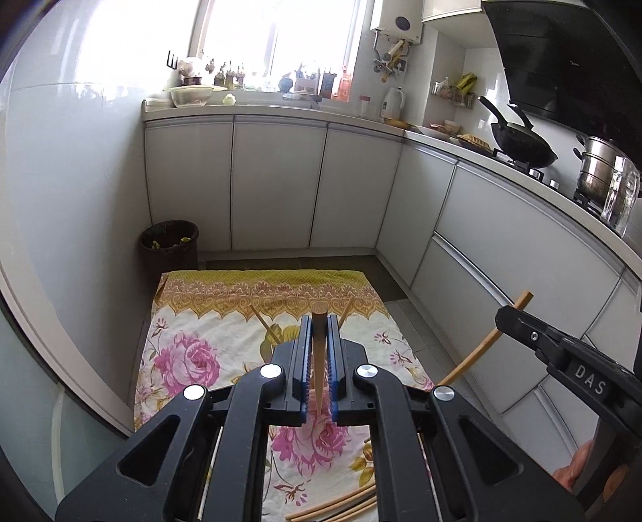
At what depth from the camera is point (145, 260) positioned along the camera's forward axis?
0.786 meters

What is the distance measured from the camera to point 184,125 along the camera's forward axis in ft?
2.542

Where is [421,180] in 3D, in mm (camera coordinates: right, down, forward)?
(452, -370, 1008)

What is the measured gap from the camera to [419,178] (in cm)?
101.9

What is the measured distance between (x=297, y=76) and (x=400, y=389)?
5.520 ft

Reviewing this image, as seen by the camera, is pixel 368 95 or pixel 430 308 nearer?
pixel 430 308

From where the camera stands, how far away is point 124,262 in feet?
2.209

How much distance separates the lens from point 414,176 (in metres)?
1.052

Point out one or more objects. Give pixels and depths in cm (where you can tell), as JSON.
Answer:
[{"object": "wooden chopstick", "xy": [318, 378]}, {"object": "floral cloth", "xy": [188, 361], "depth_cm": 42.6}, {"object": "wok", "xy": [521, 146]}, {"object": "steel pot", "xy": [598, 169]}, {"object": "dark waste bin", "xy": [168, 240], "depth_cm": 93.7}]

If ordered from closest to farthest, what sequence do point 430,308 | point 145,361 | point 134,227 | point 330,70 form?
point 145,361, point 134,227, point 430,308, point 330,70

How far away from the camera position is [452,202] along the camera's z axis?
0.849 metres

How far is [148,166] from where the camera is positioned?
81.1cm

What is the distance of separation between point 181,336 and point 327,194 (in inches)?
35.98

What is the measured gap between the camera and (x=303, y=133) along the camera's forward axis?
954 millimetres

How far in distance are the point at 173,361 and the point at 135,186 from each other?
0.732 metres

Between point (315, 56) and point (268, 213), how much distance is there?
3.774 ft

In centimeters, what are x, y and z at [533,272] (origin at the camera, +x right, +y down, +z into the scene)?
(63.0, 3.0, 53.0)

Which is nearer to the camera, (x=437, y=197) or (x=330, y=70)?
(x=437, y=197)
